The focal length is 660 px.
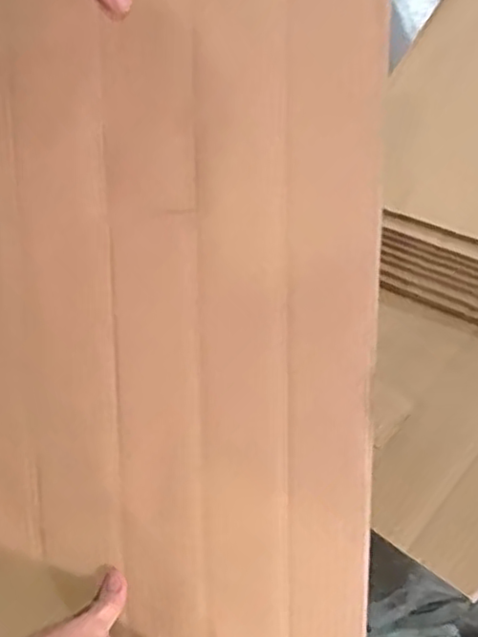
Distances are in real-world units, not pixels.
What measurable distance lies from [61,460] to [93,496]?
0.04 m

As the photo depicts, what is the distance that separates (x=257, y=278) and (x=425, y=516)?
0.873 ft

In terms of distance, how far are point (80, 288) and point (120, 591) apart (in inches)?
10.09

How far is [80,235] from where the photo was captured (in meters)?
0.55

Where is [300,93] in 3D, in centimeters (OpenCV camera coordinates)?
(4.6, -16.7, 53.7)

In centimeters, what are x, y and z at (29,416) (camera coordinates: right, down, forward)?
(-17.5, 8.2, 54.0)

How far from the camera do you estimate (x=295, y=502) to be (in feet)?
1.82

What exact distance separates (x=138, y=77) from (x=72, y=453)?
30.1cm

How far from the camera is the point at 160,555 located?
0.54 meters

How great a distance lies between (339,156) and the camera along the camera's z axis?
0.54m

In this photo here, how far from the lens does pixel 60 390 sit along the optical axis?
0.55 metres

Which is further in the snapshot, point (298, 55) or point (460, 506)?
point (460, 506)

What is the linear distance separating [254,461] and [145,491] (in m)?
0.10

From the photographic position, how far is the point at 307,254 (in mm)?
546

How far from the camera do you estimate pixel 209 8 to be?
0.54 m

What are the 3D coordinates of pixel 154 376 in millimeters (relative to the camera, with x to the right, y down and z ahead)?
(-71, 49, 552)

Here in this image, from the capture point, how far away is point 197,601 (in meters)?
0.54

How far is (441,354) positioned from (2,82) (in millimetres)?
463

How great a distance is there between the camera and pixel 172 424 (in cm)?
55.1
